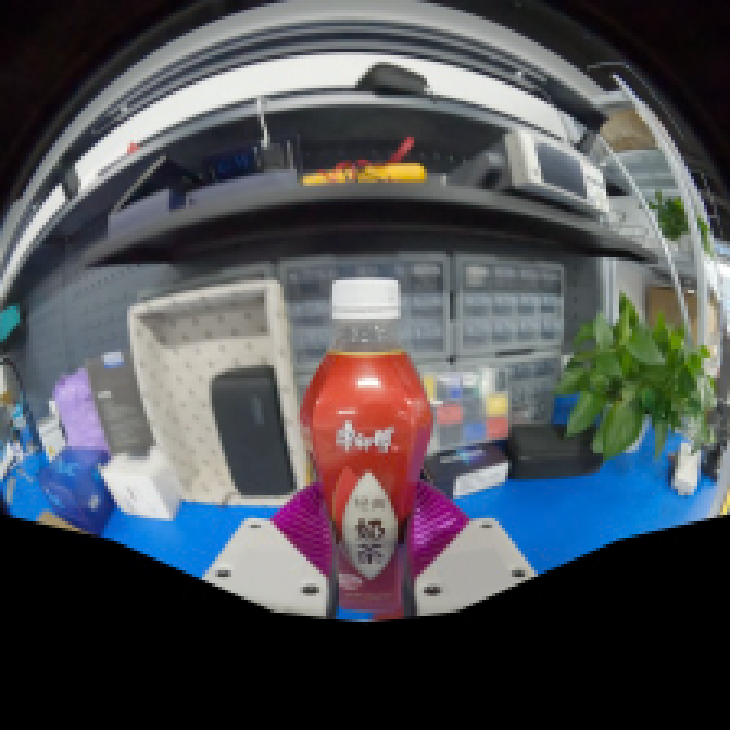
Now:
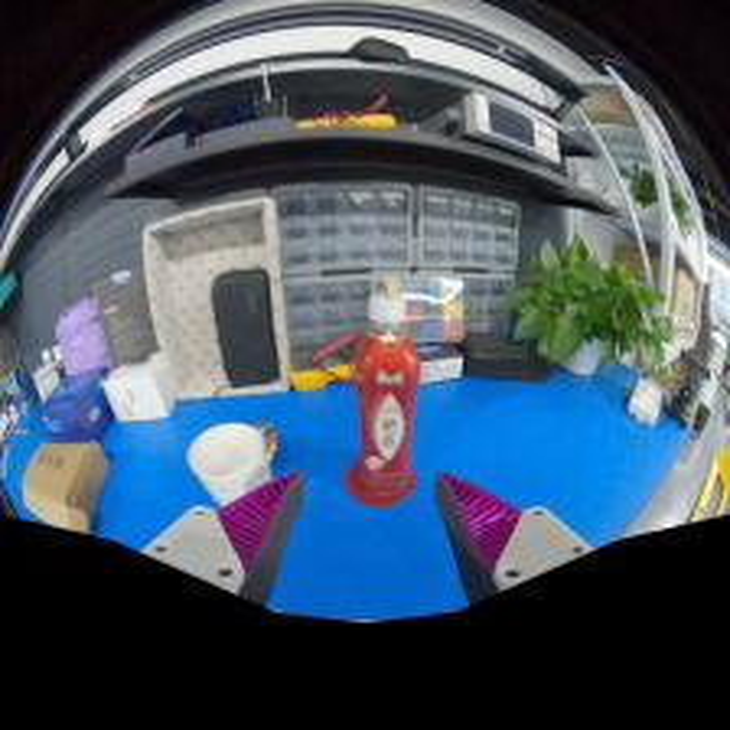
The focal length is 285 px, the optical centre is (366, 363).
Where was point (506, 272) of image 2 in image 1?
[552, 348]
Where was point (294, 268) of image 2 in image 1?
[311, 363]
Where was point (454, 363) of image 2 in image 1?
[499, 469]
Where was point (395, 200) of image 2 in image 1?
[429, 275]
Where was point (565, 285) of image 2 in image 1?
[620, 364]
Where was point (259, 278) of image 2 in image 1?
[264, 383]
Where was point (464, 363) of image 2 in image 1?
[510, 467]
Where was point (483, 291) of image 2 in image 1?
[528, 374]
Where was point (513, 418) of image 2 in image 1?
[562, 530]
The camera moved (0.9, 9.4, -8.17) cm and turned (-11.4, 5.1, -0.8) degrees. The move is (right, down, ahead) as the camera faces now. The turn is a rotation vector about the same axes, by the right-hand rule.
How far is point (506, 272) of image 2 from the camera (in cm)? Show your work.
In image 1: (552, 348)
Lens distortion: too large to triangulate
Depth ≈ 61.8 cm
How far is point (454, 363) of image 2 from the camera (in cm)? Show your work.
In image 1: (499, 469)
Lens distortion: too large to triangulate
Depth ≈ 54.2 cm
